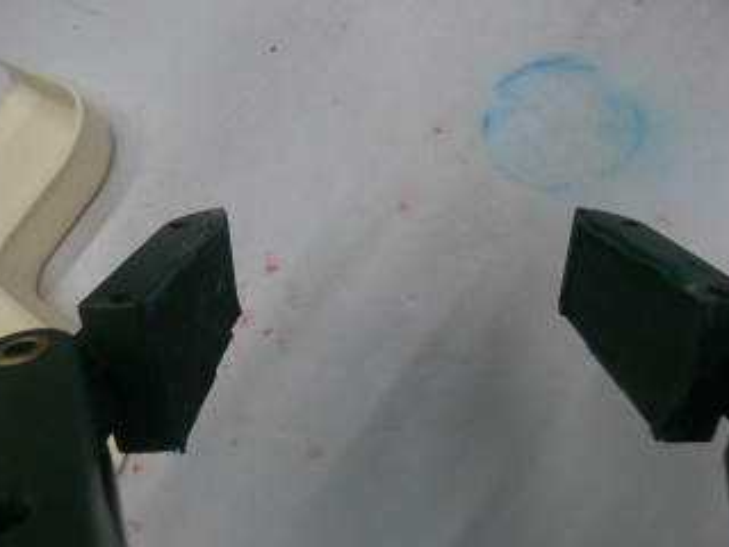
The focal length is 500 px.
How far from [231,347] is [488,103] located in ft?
0.366

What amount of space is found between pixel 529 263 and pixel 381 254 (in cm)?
4.3

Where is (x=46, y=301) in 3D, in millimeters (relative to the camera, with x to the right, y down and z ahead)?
(-117, 11, 184)

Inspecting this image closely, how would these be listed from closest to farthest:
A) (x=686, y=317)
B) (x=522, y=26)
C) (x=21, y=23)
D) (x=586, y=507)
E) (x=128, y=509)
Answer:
1. (x=686, y=317)
2. (x=586, y=507)
3. (x=128, y=509)
4. (x=522, y=26)
5. (x=21, y=23)

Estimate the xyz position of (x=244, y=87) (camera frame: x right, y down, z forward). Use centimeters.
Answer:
(-4.7, -7.3, 19.5)

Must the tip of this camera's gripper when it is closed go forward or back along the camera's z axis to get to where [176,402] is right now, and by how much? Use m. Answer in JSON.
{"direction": "back", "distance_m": 0.026}

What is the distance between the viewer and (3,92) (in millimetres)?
235

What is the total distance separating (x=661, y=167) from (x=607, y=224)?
57 millimetres

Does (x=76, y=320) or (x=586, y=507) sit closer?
(x=586, y=507)

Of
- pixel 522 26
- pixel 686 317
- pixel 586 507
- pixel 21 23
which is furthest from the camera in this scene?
pixel 21 23

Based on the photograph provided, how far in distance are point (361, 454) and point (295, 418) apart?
22 mm

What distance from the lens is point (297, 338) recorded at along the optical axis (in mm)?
147

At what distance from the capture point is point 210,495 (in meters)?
0.136

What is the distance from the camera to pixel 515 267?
0.135 metres

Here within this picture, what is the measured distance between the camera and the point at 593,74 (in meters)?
0.150

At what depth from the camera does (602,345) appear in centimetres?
9.3

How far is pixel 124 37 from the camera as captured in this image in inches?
9.28

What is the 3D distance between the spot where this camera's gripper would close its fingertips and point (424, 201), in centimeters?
4.8

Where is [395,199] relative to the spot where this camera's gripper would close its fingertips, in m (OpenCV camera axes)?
(0.003, -0.019, 0.047)

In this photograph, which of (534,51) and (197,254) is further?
(534,51)

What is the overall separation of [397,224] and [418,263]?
15 mm

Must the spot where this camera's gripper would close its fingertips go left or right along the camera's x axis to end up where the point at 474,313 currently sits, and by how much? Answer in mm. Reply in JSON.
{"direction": "right", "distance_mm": 23}

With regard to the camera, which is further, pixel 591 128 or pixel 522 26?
pixel 522 26

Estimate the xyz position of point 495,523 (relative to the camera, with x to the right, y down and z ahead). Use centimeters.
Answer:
(3.0, 5.8, 11.3)

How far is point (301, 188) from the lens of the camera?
168mm

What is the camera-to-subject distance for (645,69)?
0.475ft

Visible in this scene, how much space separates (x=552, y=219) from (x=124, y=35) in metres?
0.218
